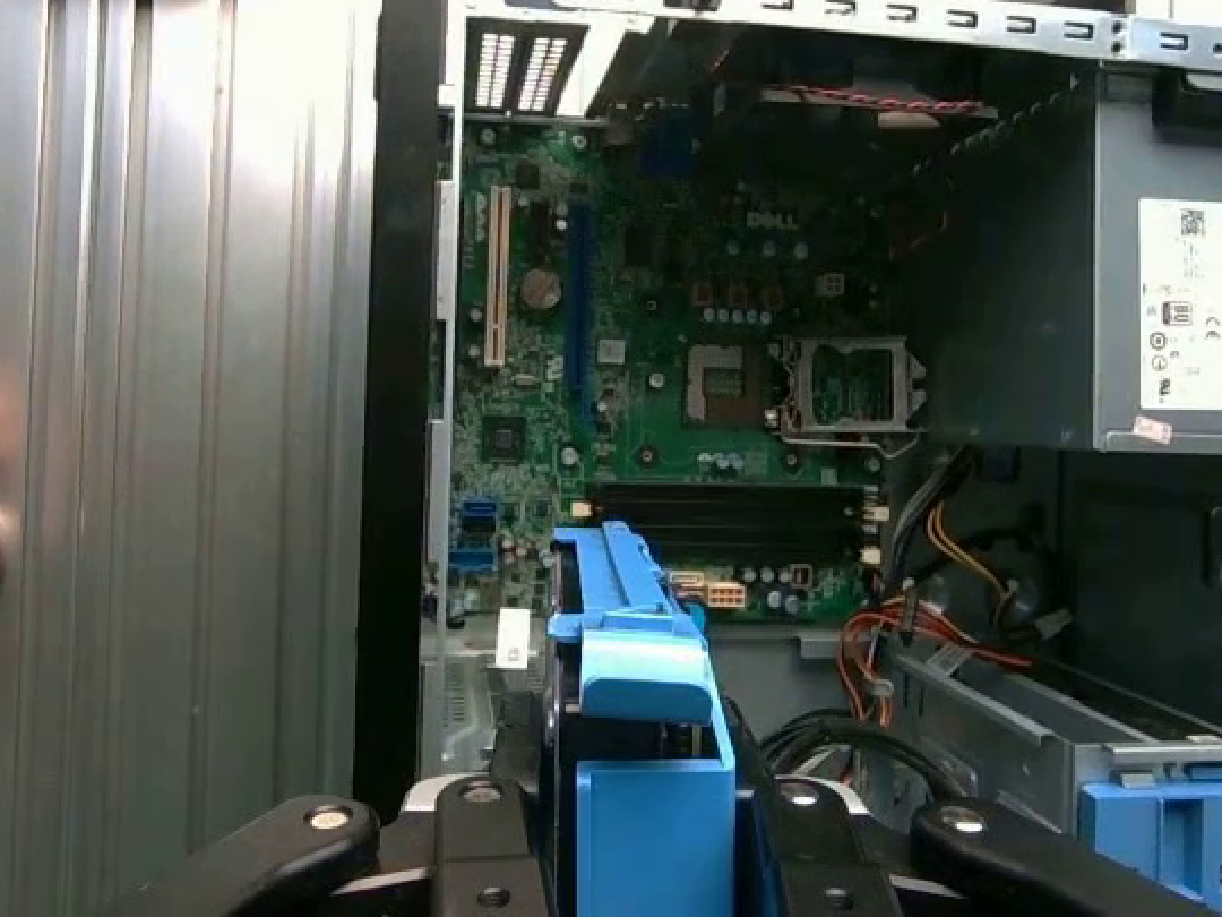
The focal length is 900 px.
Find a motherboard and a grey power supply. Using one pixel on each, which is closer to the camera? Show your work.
Motherboard: at (720, 352), depth ≈ 44.6 cm
Grey power supply: at (1175, 284), depth ≈ 32.8 cm
Compare the depths: 32.8 < 44.6
Closer to the camera: grey power supply
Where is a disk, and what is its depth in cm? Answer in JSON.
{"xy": [632, 736], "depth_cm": 12.1}
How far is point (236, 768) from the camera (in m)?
0.433
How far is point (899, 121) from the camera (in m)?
0.359
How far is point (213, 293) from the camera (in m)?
0.436
